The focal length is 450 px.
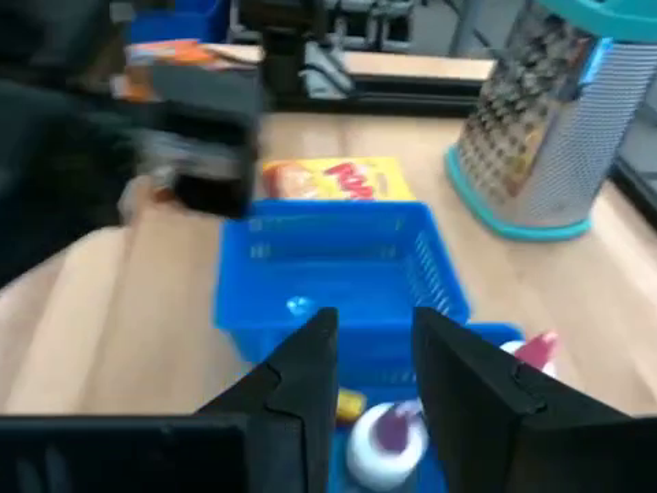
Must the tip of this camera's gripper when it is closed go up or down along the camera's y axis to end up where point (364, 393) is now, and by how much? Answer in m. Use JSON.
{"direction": "down", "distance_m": 0.076}

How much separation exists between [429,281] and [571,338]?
124mm

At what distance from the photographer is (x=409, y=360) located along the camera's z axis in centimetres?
27.3

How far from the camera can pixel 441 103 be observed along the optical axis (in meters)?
0.541

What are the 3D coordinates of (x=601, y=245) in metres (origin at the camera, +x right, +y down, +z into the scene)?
(0.259, -0.001, 0.413)

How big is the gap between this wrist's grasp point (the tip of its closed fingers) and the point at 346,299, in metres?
0.230

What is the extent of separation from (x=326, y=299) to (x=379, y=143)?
0.235 meters

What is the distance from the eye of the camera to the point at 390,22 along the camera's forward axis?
2.041 m

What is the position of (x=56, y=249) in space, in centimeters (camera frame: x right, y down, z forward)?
(-8.4, 0.1, 13.6)

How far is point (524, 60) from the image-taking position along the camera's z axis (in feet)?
1.195

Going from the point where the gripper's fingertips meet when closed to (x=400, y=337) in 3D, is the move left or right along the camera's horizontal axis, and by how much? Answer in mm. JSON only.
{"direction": "right", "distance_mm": 31}

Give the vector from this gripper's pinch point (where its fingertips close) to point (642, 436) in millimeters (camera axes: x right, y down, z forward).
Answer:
(15, -3, -73)

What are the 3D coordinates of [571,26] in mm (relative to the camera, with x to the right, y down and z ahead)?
(176, -159, 316)

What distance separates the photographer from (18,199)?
115 mm

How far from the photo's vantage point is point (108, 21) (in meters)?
0.154

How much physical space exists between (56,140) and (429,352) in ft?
0.347

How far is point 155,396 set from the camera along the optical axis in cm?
27.2

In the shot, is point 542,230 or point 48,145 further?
point 542,230

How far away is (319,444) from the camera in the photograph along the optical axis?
0.069m

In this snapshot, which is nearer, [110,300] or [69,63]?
[69,63]

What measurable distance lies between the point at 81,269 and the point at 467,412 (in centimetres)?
33.7

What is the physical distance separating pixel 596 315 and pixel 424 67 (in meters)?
0.427

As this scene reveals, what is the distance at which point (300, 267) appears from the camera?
354 mm

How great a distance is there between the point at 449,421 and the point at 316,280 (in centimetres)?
27.1

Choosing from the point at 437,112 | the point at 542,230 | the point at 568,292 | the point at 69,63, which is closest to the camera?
the point at 69,63

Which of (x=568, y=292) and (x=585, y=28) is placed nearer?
(x=585, y=28)

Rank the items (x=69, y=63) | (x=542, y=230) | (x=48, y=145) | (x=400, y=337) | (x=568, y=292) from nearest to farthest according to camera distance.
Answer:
1. (x=48, y=145)
2. (x=69, y=63)
3. (x=400, y=337)
4. (x=568, y=292)
5. (x=542, y=230)
